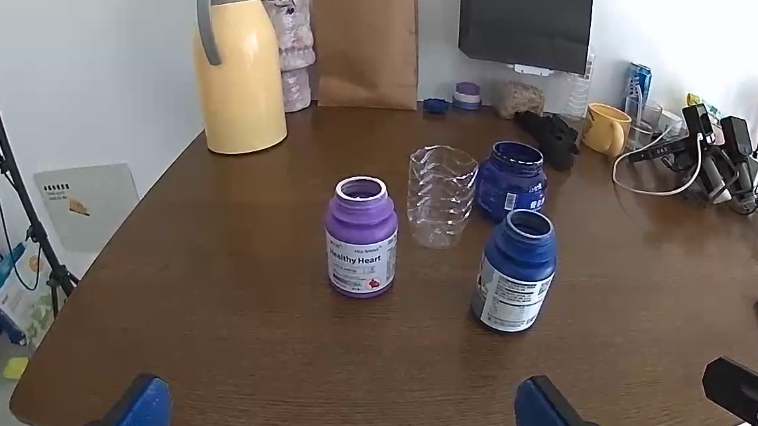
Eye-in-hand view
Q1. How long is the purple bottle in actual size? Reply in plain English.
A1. My estimate is 0.111 m.

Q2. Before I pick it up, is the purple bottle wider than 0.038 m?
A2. Yes

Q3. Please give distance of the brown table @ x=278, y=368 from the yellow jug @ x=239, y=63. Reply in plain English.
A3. Estimated: 0.460 m.

